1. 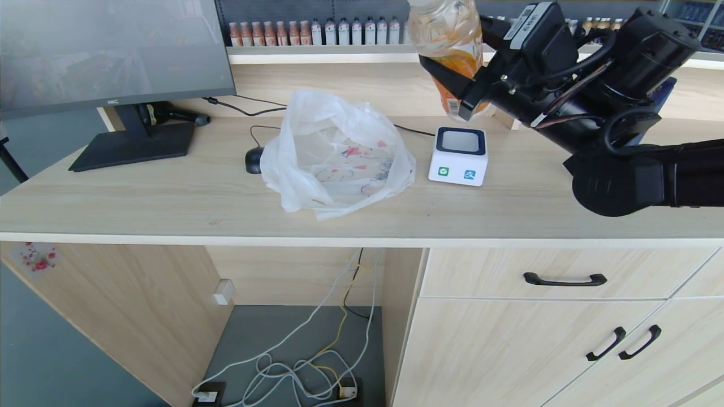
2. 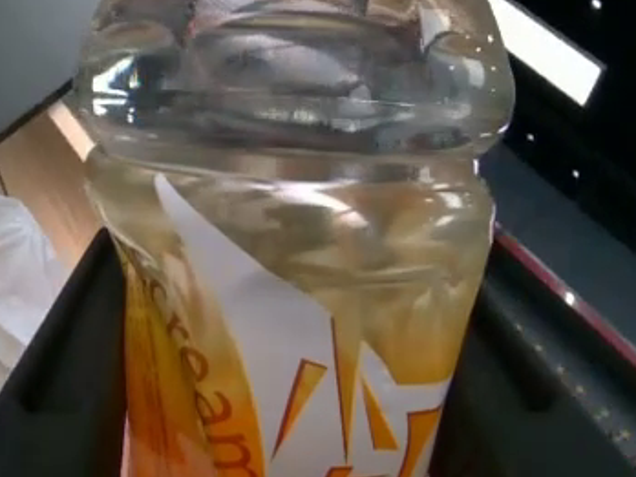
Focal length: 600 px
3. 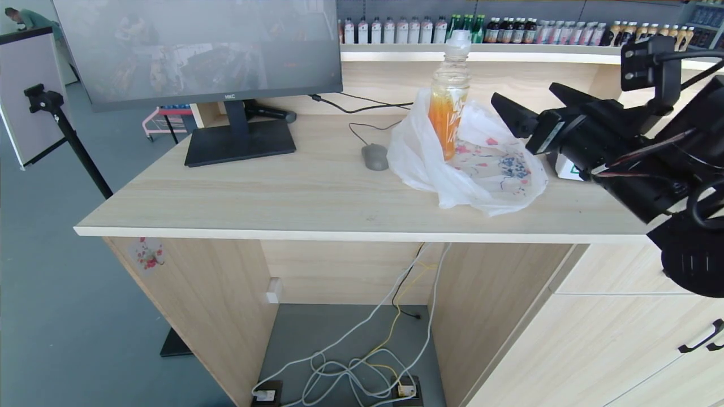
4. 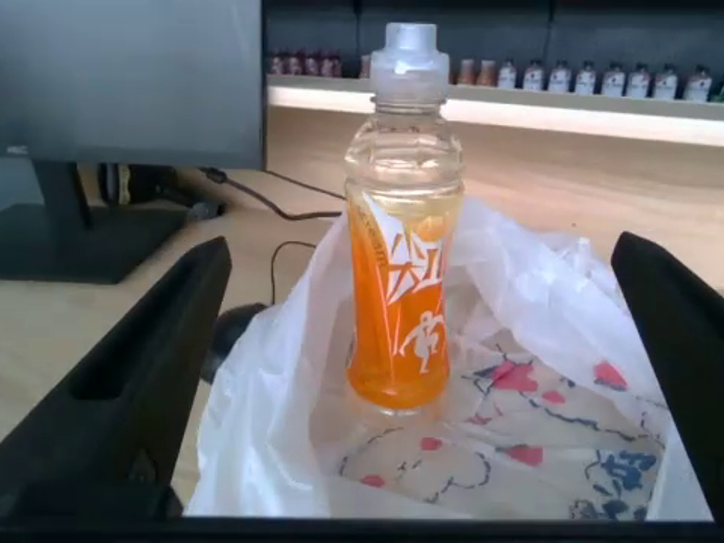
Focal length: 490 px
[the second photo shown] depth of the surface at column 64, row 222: 24.0 inches.
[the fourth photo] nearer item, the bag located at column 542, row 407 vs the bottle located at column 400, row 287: The bottle.
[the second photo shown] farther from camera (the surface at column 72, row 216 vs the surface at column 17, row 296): The surface at column 72, row 216.
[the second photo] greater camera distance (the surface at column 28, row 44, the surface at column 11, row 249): The surface at column 28, row 44.
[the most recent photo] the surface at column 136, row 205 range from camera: 26.2 inches.
